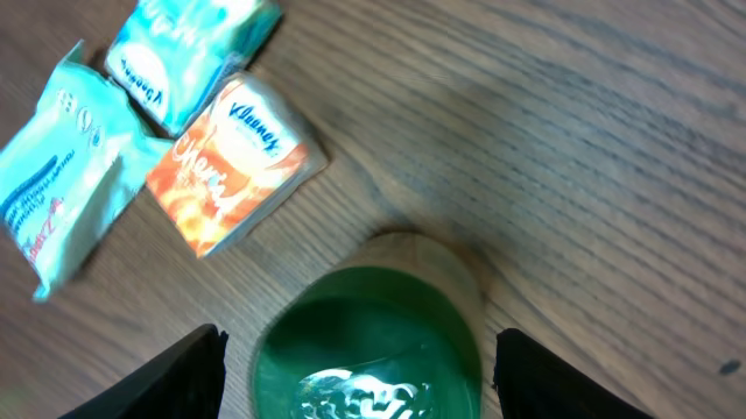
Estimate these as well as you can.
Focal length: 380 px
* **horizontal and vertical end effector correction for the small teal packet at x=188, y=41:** 7.8 cm to the left, 6.9 cm up
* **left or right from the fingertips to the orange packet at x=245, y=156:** Left
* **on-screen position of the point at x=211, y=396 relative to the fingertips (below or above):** Below
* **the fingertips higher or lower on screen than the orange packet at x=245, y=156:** Lower
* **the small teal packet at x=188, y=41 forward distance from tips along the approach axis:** 10.3 cm
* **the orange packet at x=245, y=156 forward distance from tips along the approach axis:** 8.0 cm
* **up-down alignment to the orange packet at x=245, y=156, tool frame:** 2.5 cm up
